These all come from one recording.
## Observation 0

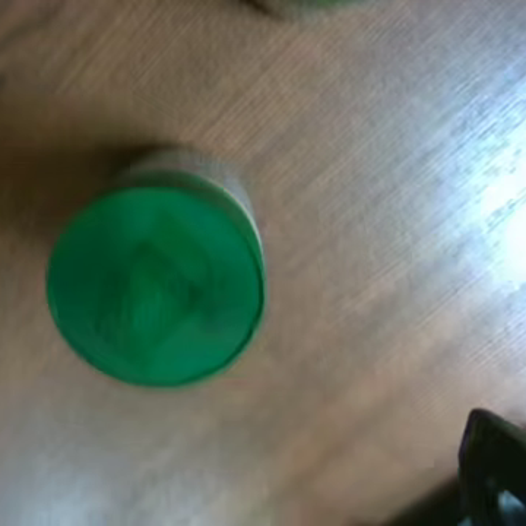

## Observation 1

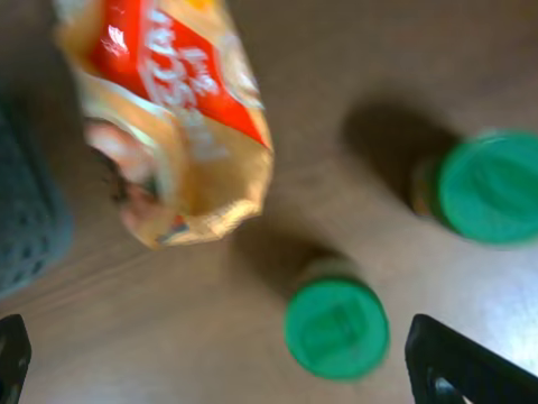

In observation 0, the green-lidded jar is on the left.
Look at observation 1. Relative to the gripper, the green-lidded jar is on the right.
